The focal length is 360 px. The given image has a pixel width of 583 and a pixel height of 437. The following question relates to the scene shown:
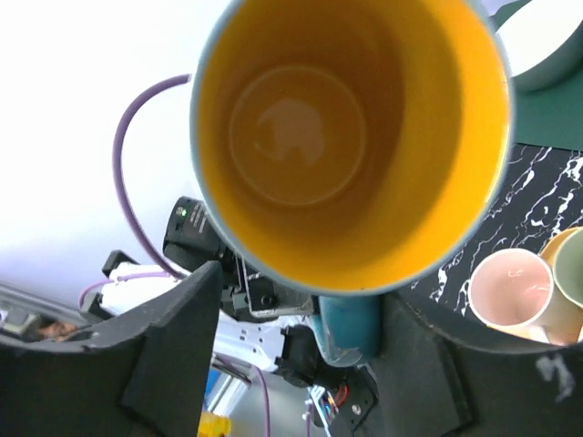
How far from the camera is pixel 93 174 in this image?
0.709 metres

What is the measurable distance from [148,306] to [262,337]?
1.583 feet

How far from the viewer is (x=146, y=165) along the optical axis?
2.441ft

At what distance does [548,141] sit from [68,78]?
0.806m

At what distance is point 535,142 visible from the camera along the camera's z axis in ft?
1.723

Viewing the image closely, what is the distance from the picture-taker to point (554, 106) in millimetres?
525

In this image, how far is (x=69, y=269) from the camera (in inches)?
29.73

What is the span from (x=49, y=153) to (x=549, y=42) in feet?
2.931

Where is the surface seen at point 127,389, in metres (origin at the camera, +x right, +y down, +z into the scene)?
(-0.030, 0.030, 0.063)

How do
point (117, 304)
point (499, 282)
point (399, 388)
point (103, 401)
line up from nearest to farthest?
point (103, 401)
point (399, 388)
point (499, 282)
point (117, 304)

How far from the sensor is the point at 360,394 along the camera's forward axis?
1.885ft

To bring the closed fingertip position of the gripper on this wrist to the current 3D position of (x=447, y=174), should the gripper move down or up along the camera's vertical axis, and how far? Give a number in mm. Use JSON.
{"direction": "up", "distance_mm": 34}

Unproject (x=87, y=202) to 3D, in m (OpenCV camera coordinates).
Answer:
(-0.423, -0.041, 0.722)

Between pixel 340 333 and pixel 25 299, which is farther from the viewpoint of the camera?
pixel 25 299

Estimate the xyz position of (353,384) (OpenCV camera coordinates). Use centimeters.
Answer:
(9.8, 27.2, 59.5)

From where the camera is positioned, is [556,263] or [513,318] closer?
[556,263]

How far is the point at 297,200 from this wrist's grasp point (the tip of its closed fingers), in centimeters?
3.0

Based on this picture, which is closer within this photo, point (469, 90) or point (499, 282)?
point (469, 90)

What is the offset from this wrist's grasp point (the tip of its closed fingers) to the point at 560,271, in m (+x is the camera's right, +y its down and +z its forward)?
(0.255, 0.028, 0.186)

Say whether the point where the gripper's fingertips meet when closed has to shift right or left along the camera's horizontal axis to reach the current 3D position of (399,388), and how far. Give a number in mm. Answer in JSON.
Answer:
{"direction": "right", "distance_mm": 29}

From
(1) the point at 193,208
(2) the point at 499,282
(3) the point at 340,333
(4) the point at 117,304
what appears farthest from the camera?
(4) the point at 117,304

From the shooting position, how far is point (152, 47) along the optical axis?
66.7cm

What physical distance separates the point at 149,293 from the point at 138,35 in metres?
0.504

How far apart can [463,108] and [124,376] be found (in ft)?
0.346

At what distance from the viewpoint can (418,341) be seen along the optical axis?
0.074 metres

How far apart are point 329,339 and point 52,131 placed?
0.755 m

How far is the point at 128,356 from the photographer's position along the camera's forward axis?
0.064m
